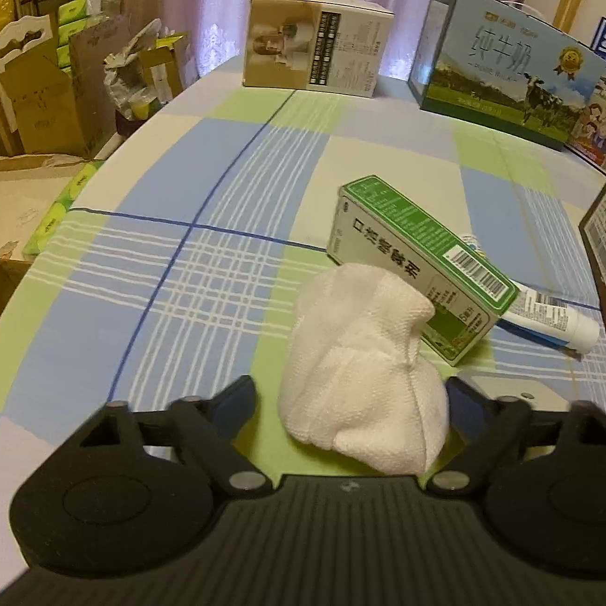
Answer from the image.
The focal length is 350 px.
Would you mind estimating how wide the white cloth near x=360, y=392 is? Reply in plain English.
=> The real-world width of the white cloth near x=360, y=392 is close to 68 millimetres.
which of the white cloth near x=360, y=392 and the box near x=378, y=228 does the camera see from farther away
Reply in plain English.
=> Given the white cloth near x=360, y=392 and the box near x=378, y=228, the farther one from the lens is the box.
